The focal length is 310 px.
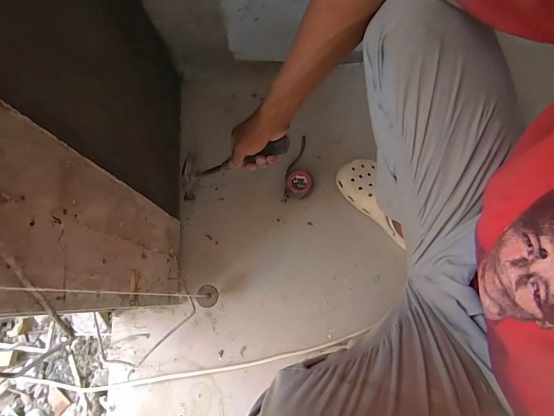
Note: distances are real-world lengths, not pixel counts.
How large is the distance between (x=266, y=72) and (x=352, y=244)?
46.8 centimetres

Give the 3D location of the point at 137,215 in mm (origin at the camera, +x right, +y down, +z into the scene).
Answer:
(-214, 12, 482)

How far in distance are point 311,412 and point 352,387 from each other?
4.6 cm

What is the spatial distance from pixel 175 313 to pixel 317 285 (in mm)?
299

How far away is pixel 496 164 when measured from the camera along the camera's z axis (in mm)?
375

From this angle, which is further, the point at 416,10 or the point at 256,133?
the point at 256,133

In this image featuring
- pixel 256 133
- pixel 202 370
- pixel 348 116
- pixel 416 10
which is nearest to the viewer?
pixel 416 10

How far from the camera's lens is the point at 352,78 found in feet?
2.474

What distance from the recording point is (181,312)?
639 millimetres

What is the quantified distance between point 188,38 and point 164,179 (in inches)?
12.50

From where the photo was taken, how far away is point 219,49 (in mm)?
724

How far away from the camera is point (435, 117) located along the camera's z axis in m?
0.352

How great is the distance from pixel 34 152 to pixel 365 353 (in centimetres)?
37.1

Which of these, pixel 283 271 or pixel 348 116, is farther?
pixel 348 116

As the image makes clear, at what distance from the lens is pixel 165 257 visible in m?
0.578

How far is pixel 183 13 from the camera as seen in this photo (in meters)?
0.624

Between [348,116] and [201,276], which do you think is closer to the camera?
[201,276]

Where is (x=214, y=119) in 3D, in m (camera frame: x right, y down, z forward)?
(-0.156, -0.219, 0.777)

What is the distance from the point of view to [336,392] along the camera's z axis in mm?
261

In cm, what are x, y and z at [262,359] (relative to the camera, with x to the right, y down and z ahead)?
(-2.8, 29.3, 60.8)

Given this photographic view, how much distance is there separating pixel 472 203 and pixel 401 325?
0.583 feet

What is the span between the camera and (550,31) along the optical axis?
0.239m

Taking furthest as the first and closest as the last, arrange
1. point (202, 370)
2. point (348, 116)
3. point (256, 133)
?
point (348, 116), point (202, 370), point (256, 133)
